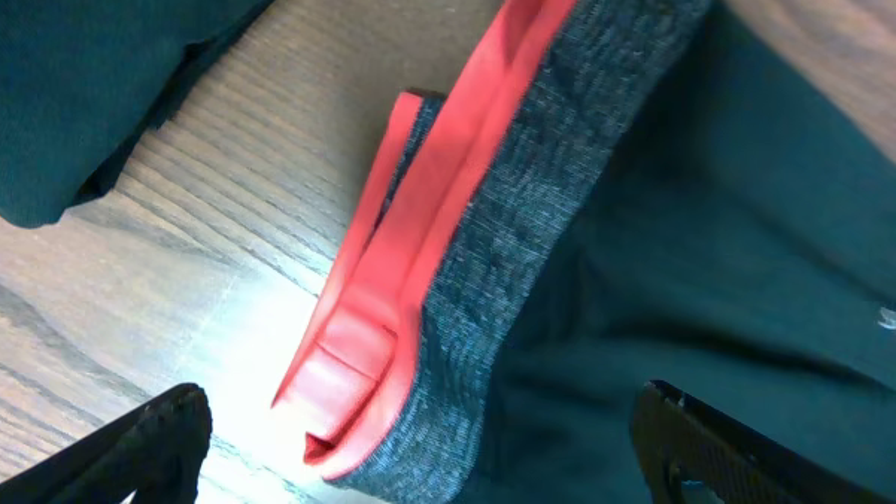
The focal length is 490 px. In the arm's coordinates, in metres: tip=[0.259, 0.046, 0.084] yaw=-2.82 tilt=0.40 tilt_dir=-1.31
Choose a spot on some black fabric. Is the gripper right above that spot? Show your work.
Black fabric: at (82, 46)
Where the gripper would land: (413, 306)
Offset right in the image ≈ -0.102 m
Offset up in the image ≈ 0.088 m
Image right, in the arm's axes = (cos(yaw), sin(yaw)) = (cos(-2.82), sin(-2.82)) = (-0.949, -0.316)
Image up, in the arm's axes = (-sin(yaw), cos(yaw)) = (0.316, -0.949)
Move = offset right × image right + offset up × image up = -0.102 × (-0.949, -0.316) + 0.088 × (0.316, -0.949) = (0.125, -0.051) m
Target = tip + move = (0.259, 0.046) + (0.125, -0.051) = (0.384, -0.005) m
Length of the move = √(0.125² + (-0.051)²) = 0.135 m
Lined up (within 0.02 m)? 0.135 ≥ 0.02, so no
